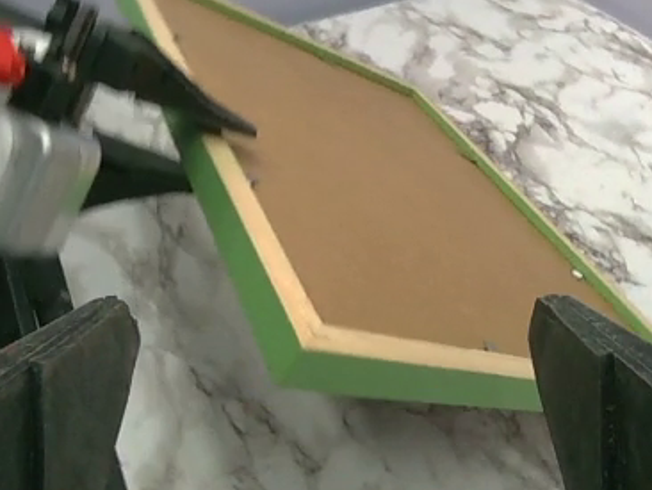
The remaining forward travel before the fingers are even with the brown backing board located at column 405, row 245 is 15.2 cm.
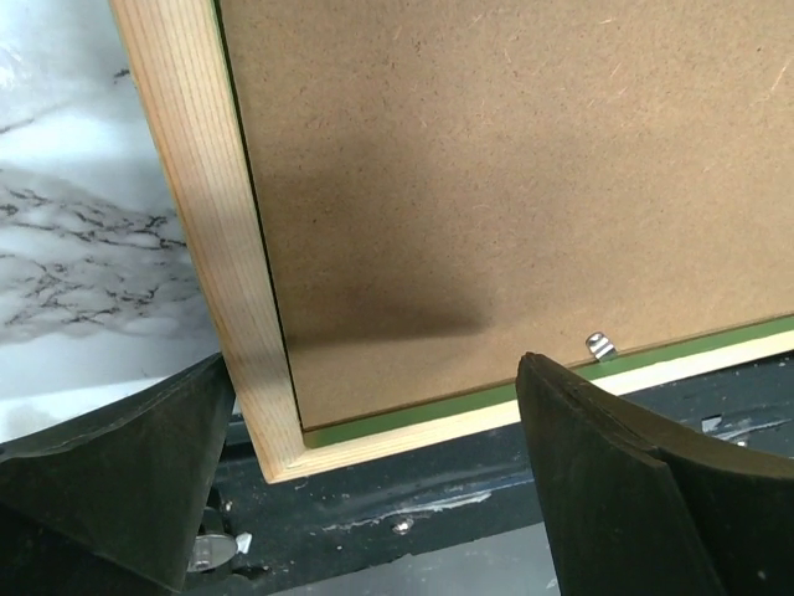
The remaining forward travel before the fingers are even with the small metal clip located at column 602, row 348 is 3.3 cm.
